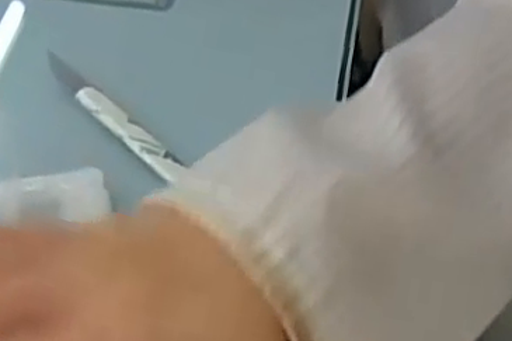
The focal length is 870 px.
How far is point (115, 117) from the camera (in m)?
0.403
